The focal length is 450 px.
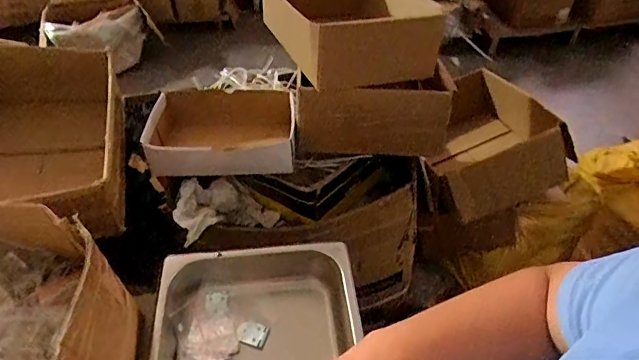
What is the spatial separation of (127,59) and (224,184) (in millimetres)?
2124

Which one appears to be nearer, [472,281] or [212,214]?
[212,214]

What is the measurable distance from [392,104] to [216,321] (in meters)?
0.43

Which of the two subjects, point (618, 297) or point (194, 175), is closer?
point (618, 297)

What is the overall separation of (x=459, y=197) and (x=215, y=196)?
47.0cm

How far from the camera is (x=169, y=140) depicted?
0.78 m

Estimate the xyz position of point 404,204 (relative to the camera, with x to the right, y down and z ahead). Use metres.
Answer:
(0.143, 0.041, 0.763)

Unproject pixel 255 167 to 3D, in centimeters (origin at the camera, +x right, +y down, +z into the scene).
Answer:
(-10.3, -2.0, 72.4)

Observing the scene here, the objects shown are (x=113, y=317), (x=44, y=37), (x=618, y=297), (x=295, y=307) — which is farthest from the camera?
(x=44, y=37)

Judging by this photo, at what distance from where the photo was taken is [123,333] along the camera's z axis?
47.7cm

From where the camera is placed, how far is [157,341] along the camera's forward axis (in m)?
0.57

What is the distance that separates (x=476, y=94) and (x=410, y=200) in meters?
0.43

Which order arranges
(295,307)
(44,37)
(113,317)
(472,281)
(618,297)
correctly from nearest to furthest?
(618,297)
(113,317)
(295,307)
(472,281)
(44,37)

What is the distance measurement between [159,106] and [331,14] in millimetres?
426

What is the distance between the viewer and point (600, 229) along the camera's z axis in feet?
3.39

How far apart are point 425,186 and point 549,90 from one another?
5.049ft

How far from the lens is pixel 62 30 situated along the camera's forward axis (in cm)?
240.9

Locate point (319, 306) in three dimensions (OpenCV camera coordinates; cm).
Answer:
(0.0, 17.9, 64.1)

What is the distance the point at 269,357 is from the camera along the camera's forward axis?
609 millimetres

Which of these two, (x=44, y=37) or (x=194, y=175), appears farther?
(x=44, y=37)

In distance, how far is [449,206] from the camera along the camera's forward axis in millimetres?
908

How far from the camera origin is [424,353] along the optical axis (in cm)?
37.0

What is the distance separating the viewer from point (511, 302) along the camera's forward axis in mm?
386
